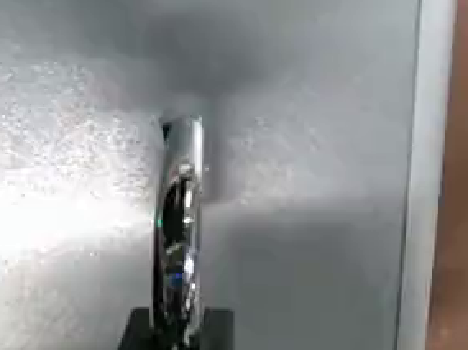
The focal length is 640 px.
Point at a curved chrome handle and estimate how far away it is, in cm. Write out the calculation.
Position in the image: (176, 219)
Edge pixels: (154, 316), (200, 317)
Size in pixels = sqrt((200 - 154)^2 + (317 - 316)^2) = 46 px
Physical size: about 1.0 cm
Depth = focal length * physical size / size in pixels = 640 * 1.0 / 46 = 13.9 cm
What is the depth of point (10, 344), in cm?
18.3
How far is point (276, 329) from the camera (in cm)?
19.5
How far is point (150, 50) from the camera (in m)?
0.160
